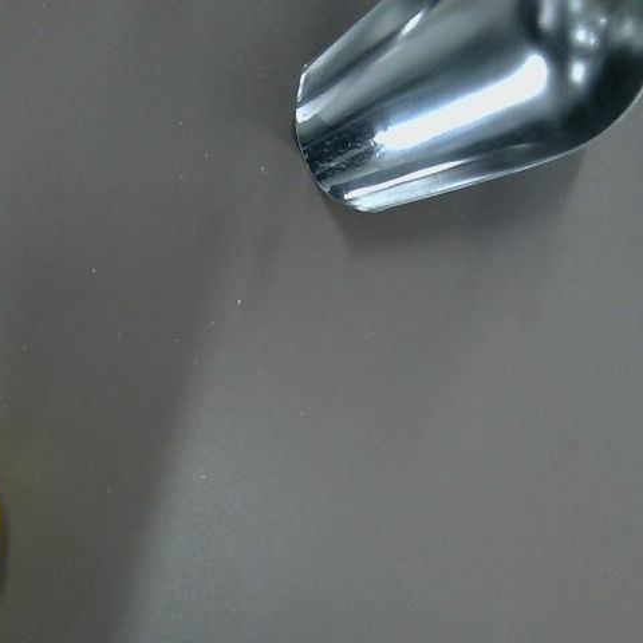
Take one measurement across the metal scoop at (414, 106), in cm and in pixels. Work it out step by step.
Real size ≈ 13.7 cm
Edge pixels: (295, 106), (631, 106)
Apparent size = 631 - 295 = 336 px
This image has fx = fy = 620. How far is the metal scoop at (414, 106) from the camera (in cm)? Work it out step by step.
Depth = focal length · real size / apparent size = 620 · 13.7 / 336 = 25.3 cm
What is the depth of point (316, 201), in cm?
29.2
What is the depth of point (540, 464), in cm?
29.9
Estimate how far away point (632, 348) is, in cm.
29.4
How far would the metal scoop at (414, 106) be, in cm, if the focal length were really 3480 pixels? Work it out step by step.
Depth = focal length · real size / apparent size = 3480 · 13.7 / 336 = 141.9 cm
